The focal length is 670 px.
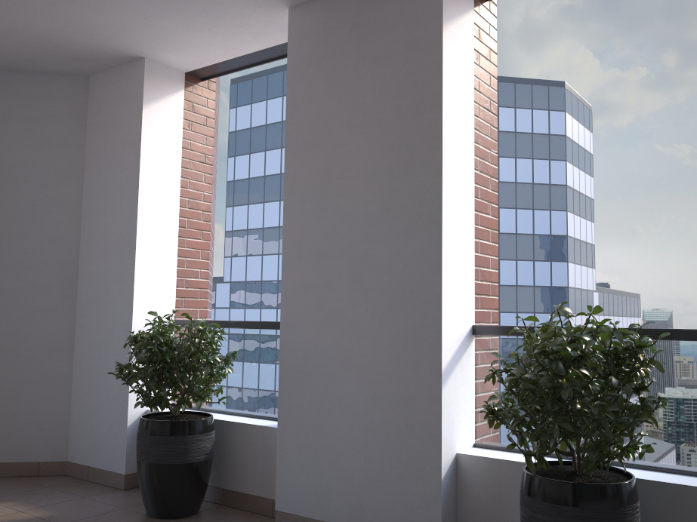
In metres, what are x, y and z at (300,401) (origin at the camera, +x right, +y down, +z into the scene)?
(-0.25, 0.75, 3.56)

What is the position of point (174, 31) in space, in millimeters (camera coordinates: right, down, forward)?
(-1085, -1438, 4184)

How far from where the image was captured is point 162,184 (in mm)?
4692

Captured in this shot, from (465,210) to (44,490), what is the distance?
3217 mm

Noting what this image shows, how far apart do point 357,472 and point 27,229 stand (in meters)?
3.07

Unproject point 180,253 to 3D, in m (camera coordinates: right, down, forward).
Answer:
(-1.20, -0.05, 4.80)

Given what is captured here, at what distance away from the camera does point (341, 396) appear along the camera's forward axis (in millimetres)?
3410

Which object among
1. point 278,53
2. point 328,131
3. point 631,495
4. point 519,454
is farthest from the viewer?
point 278,53

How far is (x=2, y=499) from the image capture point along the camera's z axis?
411 cm

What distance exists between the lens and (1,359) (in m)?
4.73

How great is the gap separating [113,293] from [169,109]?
1.35 m

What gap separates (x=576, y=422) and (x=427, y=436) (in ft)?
2.71

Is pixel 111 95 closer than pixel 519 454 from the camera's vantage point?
No

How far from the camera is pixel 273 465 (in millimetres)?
3832

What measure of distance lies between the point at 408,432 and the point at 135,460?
2165 mm

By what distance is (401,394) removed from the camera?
3204mm

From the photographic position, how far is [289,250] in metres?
3.69

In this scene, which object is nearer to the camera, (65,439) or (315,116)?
(315,116)

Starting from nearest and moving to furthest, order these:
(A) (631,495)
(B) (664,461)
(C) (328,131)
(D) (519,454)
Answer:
(A) (631,495) < (B) (664,461) < (D) (519,454) < (C) (328,131)

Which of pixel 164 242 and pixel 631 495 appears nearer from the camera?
pixel 631 495

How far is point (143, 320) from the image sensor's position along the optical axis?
4.52 meters

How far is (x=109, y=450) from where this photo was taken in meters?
4.48

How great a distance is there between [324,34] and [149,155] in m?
1.63
